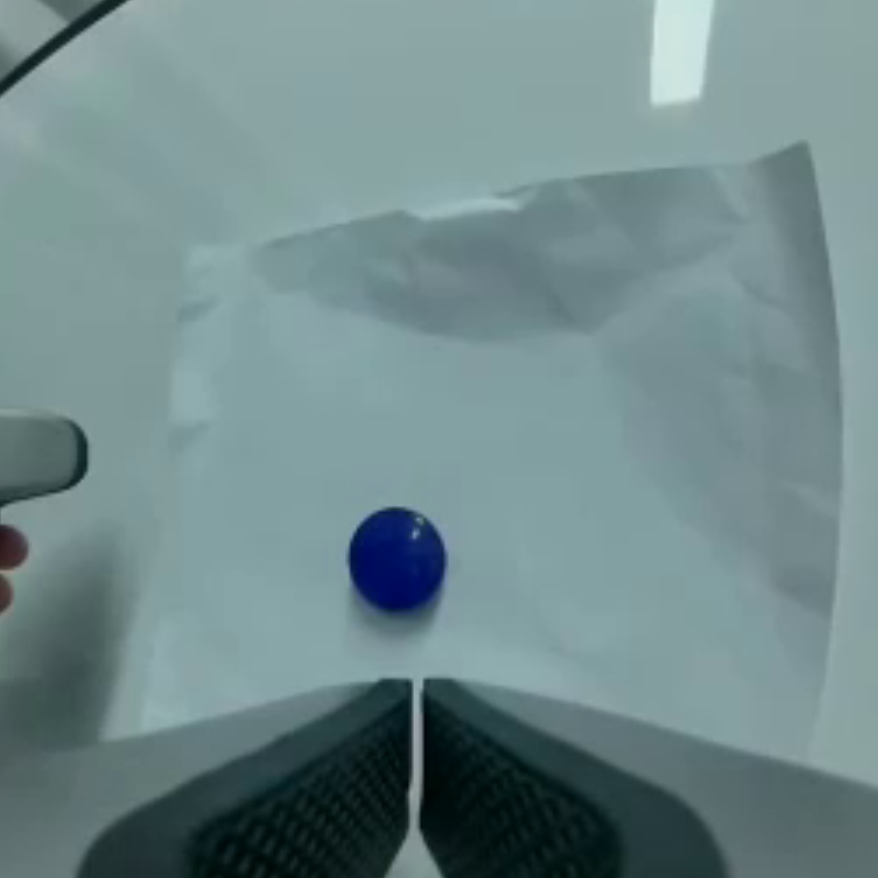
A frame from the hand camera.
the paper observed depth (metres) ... 0.14
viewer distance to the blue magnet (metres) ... 0.14
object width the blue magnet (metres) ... 0.03
